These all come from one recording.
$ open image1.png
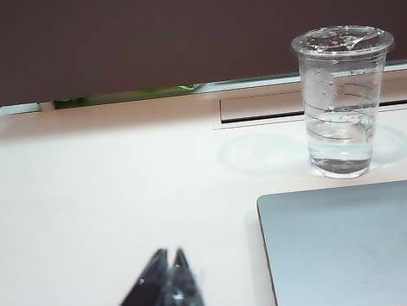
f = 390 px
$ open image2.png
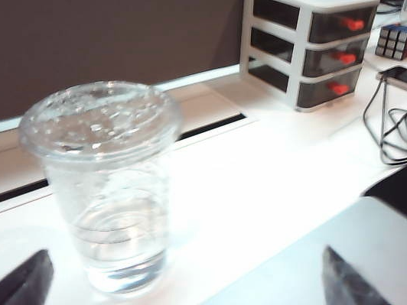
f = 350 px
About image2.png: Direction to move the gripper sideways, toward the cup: left.
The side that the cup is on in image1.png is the right.
